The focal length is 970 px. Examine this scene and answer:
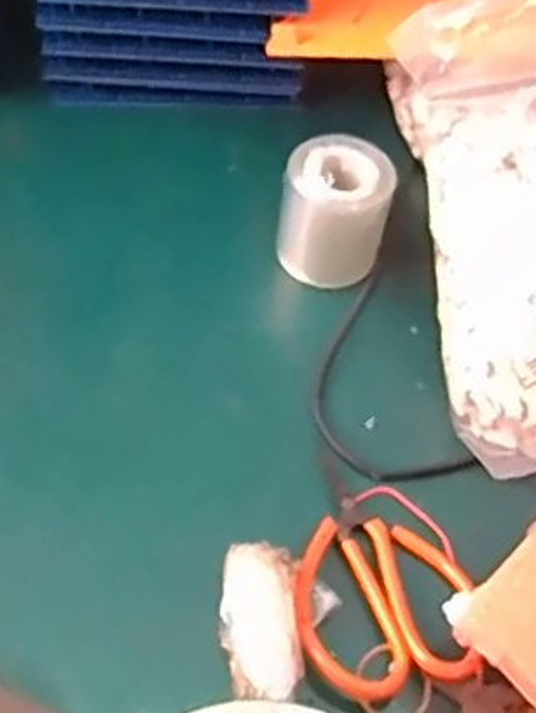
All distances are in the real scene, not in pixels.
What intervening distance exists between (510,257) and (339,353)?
0.339 feet

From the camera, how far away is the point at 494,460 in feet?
1.55

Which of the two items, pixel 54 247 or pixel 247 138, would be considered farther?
pixel 247 138

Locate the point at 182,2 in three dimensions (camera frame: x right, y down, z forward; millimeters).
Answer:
(-52, -215, 573)

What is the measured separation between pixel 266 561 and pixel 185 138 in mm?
306

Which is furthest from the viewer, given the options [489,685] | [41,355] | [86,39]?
[86,39]

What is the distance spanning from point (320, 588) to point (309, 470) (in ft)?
0.20

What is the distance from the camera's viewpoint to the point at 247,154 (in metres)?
0.61

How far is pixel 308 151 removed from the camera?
0.51m

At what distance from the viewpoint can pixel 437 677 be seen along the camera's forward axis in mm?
411

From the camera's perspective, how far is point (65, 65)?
60.6 cm

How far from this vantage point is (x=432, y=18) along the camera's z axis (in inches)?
17.90

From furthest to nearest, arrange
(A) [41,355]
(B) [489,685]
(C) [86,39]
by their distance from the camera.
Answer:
(C) [86,39], (A) [41,355], (B) [489,685]

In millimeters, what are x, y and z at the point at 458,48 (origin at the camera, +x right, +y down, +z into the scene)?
(89, -144, 444)

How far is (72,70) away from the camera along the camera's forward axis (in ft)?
2.00

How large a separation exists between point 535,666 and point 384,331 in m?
0.20

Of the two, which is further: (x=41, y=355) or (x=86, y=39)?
(x=86, y=39)

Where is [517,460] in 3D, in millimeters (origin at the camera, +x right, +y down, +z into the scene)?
(118, 48, 469)

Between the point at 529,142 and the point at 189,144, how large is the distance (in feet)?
0.76

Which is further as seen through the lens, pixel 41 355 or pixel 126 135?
pixel 126 135

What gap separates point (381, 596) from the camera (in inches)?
17.08

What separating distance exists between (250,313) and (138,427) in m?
0.10

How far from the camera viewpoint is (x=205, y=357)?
509 millimetres
